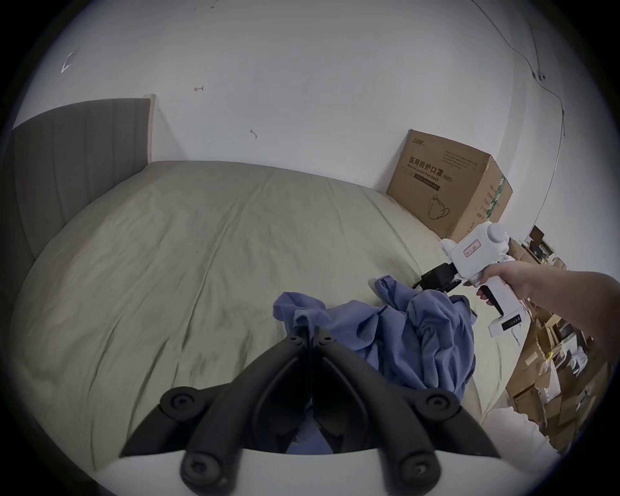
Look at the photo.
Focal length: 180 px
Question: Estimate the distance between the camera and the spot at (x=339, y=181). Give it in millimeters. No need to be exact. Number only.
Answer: 1024

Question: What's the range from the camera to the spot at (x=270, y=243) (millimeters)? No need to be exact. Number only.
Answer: 366

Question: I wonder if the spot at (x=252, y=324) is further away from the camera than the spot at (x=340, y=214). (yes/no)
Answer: no

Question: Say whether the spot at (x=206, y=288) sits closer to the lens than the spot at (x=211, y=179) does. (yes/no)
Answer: yes

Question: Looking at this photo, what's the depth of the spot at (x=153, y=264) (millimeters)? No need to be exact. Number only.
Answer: 233

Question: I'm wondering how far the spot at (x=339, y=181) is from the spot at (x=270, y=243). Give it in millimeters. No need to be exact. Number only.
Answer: 804

